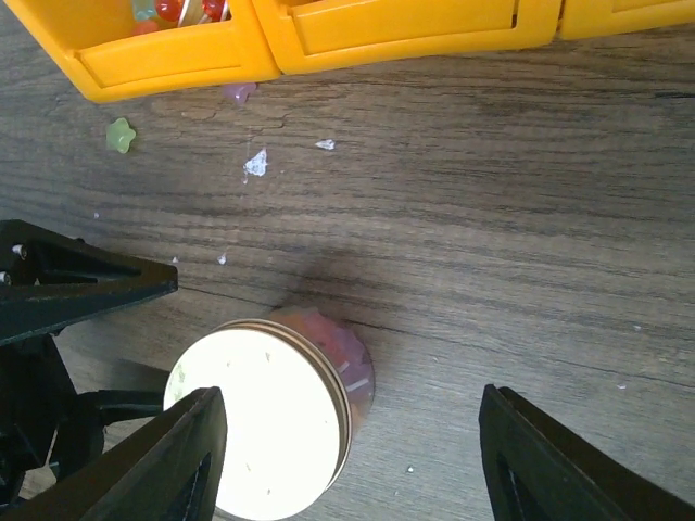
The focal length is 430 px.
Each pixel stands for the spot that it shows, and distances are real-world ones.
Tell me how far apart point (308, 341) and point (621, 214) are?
0.149m

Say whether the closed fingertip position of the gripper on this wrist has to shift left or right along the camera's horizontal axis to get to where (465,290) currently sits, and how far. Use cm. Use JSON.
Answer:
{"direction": "right", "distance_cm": 5.8}

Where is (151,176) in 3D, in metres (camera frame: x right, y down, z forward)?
(-0.121, -0.052, 0.263)

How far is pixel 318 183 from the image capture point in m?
0.230

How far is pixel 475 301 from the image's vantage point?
0.682ft

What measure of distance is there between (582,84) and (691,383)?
0.140 metres

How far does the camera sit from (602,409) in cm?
19.3

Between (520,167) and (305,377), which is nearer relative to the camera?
(305,377)

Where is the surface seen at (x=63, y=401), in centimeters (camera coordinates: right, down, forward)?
(-15.1, 7.5, 22.4)

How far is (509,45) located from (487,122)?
38 millimetres

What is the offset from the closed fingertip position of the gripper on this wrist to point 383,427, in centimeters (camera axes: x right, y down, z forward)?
(1.9, 5.4, 13.0)

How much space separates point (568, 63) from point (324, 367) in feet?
0.567

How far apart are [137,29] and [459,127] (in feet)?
0.648

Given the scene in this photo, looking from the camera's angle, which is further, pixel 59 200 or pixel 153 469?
pixel 59 200

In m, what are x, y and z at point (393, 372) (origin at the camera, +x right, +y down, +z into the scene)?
(0.025, 0.059, 0.222)

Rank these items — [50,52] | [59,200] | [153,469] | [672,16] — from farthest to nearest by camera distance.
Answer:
[59,200] > [50,52] > [672,16] > [153,469]

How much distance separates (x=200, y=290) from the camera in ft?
0.839

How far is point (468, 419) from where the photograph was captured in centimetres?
21.1

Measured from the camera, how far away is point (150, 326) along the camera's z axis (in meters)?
0.269

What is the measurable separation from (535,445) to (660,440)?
16.5cm

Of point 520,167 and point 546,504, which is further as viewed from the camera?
point 520,167

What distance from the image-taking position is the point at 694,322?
180 millimetres

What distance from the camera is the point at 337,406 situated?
164 millimetres

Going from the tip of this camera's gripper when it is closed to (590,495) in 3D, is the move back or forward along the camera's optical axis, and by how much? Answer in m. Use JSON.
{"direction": "back", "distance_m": 0.038}

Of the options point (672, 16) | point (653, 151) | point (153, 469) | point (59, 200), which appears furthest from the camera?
point (59, 200)

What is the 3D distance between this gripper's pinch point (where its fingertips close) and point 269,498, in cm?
10.4

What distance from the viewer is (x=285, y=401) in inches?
6.55
